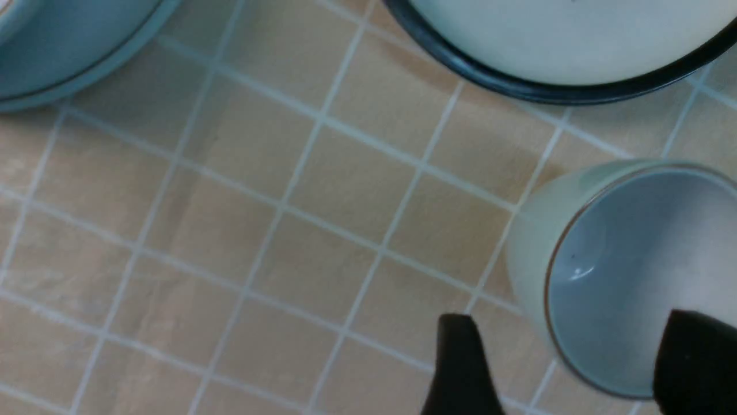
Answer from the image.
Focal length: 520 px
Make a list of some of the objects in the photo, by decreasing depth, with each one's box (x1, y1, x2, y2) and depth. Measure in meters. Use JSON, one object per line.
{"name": "white plate with black rim", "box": [384, 0, 737, 105], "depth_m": 0.210}
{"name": "white plate with black rim", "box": [0, 0, 181, 112], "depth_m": 0.191}

